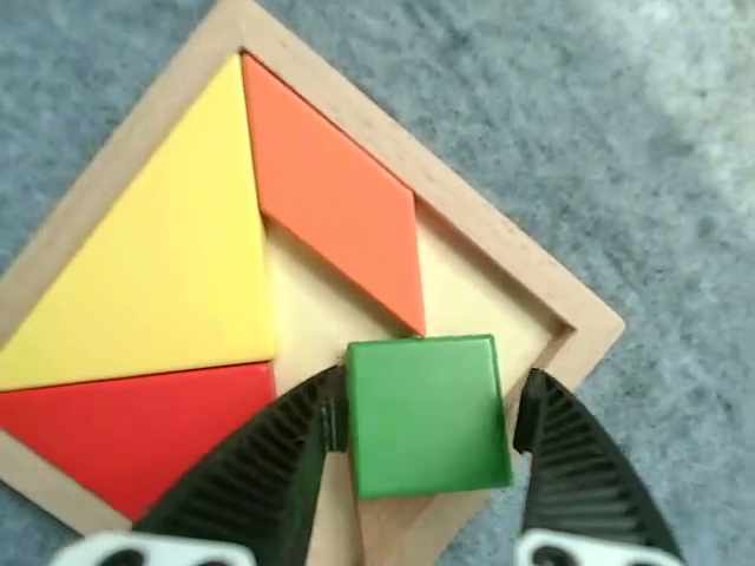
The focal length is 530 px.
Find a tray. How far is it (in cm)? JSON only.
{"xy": [519, 265], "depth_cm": 12.8}
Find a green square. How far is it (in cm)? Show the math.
Pixel: (425, 413)
Opposite edges: (418, 338), (434, 492)
Size in pixels = sqrt((434 - 418)**2 + (492 - 338)**2) = 155 px
Real size ~ 3.4 cm
Distance = focal length * real size / size in pixels = 530 * 3.4 / 155 = 11.6 cm
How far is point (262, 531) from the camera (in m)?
0.078
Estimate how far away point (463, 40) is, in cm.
13.1
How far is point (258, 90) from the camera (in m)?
0.119
